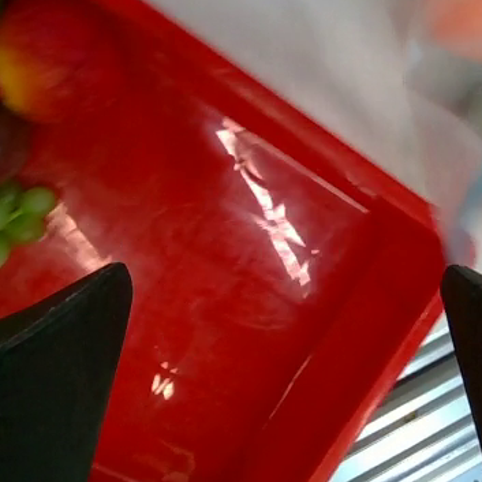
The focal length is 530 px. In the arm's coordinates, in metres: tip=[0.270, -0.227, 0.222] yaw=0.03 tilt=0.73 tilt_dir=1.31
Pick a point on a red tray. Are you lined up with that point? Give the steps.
Red tray: at (268, 286)
Spot straight below the gripper: (215, 185)
Error right in the image ≈ 0.035 m
Error up in the image ≈ -0.070 m
Image right, in the arm's axes = (cos(yaw), sin(yaw)) = (cos(0.03), sin(0.03)) = (1.000, 0.030)
Image up, in the arm's axes = (-sin(yaw), cos(yaw)) = (-0.030, 1.000)
Move = error right × image right + error up × image up = 0.035 × (1.000, 0.030) + (-0.070) × (-0.030, 1.000) = (0.037, -0.069) m
New position = tip + move = (0.270, -0.227) + (0.037, -0.069) = (0.307, -0.296) m
Length of the move = √(0.037² + (-0.069)²) = 0.078 m
Lined up (within 0.02 m)? 0.078 ≥ 0.02, so no
